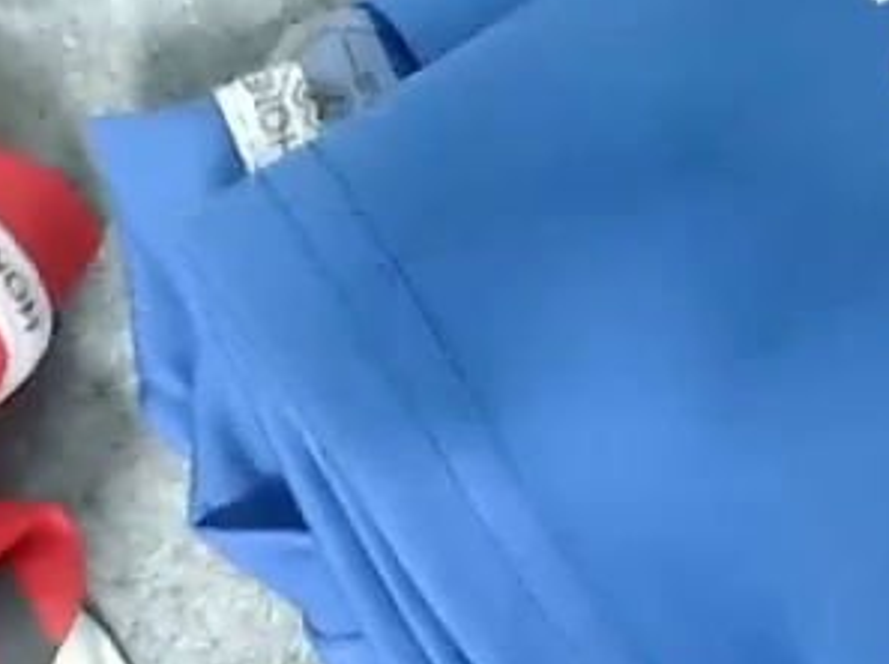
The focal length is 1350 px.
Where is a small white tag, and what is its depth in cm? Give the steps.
Location: (270, 112)
Endpoints: (232, 131), (312, 97)
Apparent size = sqrt((312 - 232)**2 + (131 - 97)**2) = 87 px
Real size ~ 1.0 cm
Depth = focal length * real size / apparent size = 1350 * 1.0 / 87 = 15.5 cm
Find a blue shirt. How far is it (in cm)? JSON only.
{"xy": [863, 300], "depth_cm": 15.2}
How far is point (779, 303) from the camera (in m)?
0.151
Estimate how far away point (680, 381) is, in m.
0.150
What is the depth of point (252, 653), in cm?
19.9
